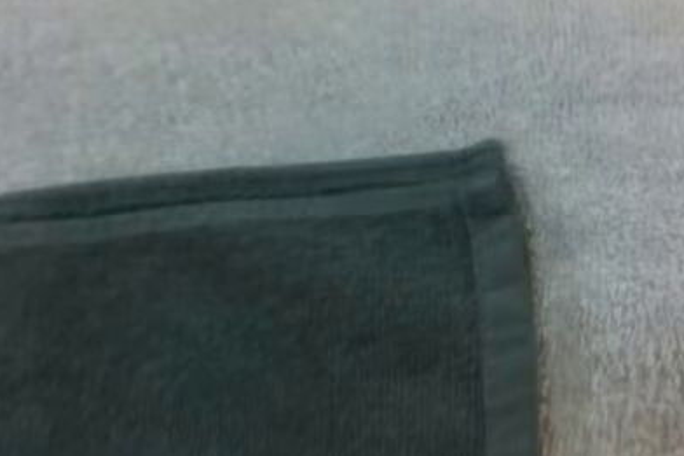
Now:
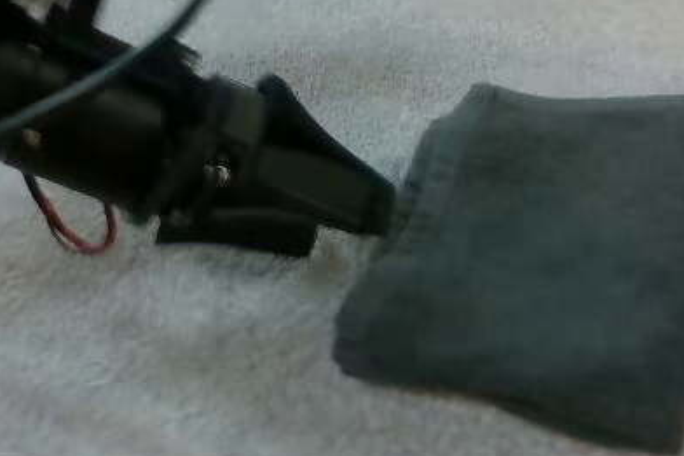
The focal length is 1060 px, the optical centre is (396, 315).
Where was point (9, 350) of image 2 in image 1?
out of view
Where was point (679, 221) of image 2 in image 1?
[499, 350]
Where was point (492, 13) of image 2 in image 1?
[169, 26]
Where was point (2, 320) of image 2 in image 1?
out of view
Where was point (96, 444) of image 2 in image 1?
out of view
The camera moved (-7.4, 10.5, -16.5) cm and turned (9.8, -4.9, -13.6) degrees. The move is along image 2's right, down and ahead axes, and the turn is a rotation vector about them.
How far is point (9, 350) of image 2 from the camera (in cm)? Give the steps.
In image 1: out of view, so can't triangulate
Depth ≈ 52.3 cm
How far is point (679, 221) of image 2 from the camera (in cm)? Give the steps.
In image 1: (499, 350)
Lens distortion: small
Without the rotation = (499, 350) rotated by (-9.8, 4.9, 13.6) degrees = (561, 570)
Shift in y = 570 - 221 = 349 px
Pixels from centre = 570 - 315 = 255 px
Depth = (focal length * move down - pixels from centre * move ahead) / shift = (1060 * 10.5 - 255 * (-16.5)) / 349 = (11130 - (-4207.5)) / 349 = 15337.5 / 349 = 43.9 cm
